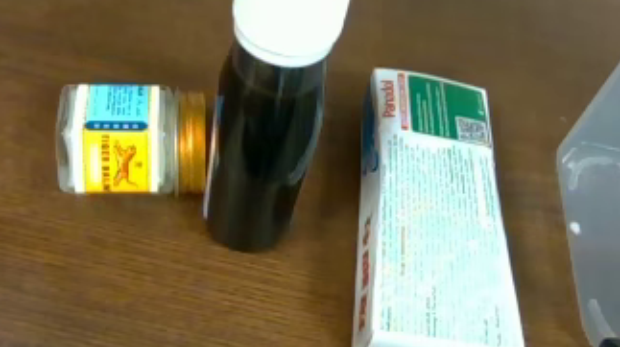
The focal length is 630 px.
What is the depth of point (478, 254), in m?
0.220
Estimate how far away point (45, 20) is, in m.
0.290
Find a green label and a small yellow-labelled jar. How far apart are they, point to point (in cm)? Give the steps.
Green label: at (446, 104), depth ≈ 26.0 cm
Small yellow-labelled jar: at (129, 127), depth ≈ 21.1 cm
Gap across the image ≈ 12.0 cm
Depth gap = 26.0 - 21.1 = 4.9 cm
Straight-line distance = √(gap across the image² + depth gap²) = √(12.0² + 4.9²) = 13.0 cm
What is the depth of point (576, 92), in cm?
32.5
